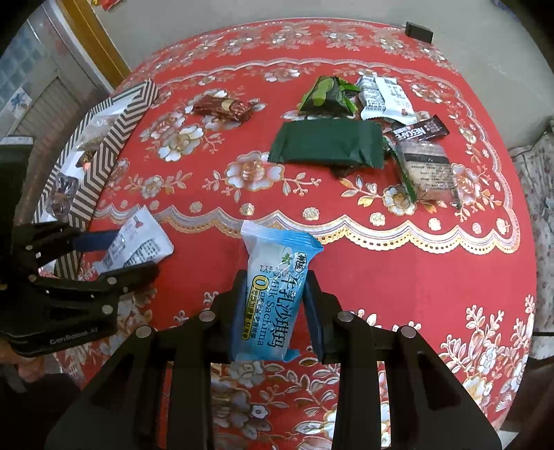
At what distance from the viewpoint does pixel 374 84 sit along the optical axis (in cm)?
17.0

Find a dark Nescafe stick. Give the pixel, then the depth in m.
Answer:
(420, 131), 0.155 m

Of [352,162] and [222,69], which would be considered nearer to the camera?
[352,162]

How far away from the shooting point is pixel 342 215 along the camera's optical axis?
0.497 feet

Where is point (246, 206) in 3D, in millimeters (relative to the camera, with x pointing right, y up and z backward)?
(-22, 16, -168)

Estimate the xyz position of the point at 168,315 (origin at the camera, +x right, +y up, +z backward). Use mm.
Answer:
(-85, -72, -145)

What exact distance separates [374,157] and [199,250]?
15.3cm

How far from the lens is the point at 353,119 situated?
0.157 meters

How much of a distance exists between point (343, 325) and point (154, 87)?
1.310ft

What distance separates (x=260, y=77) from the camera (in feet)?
0.781

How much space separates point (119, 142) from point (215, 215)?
0.210 metres

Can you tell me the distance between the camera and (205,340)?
0.212 ft

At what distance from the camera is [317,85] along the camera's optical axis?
17.8 centimetres

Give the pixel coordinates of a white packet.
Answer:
(384,98)

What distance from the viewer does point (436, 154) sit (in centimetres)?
13.0

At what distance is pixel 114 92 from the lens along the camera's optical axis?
1.222 feet

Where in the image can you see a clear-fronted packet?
(427, 170)

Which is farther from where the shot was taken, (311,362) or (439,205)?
(439,205)

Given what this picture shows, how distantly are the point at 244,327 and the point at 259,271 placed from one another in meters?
0.031

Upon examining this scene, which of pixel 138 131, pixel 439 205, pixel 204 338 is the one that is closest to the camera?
pixel 204 338
